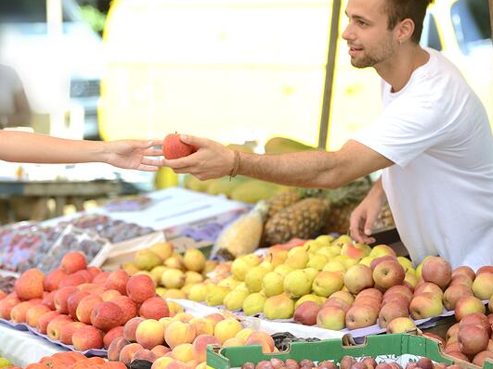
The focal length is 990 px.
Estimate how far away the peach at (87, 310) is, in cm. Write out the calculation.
Edge pixels: (95, 294), (80, 321)
Actual span ≈ 11.0 cm
Apparent span = √((95 − 80)² + (321 − 294)²) = 31 px
Depth = focal length × actual span ÷ apparent span = 990 × 11.0 ÷ 31 = 351.3 cm
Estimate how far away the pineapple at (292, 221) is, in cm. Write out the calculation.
Edge pixels: (264, 226), (330, 212)
Actual span ≈ 34.2 cm
Apparent span = √((330 − 264)² + (226 − 212)²) = 67 px
Depth = focal length × actual span ÷ apparent span = 990 × 34.2 ÷ 67 = 505.3 cm
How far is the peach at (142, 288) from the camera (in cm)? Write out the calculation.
Edge pixels: (125, 289), (155, 289)
Actual span ≈ 10.8 cm
Apparent span = 155 − 125 = 30 px
Depth = focal length × actual span ÷ apparent span = 990 × 10.8 ÷ 30 = 356.4 cm
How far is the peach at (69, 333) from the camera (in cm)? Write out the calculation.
Edge pixels: (78, 321), (61, 343)
Actual span ≈ 9.6 cm
Apparent span = √((78 − 61)² + (343 − 321)²) = 28 px
Depth = focal length × actual span ÷ apparent span = 990 × 9.6 ÷ 28 = 339.4 cm
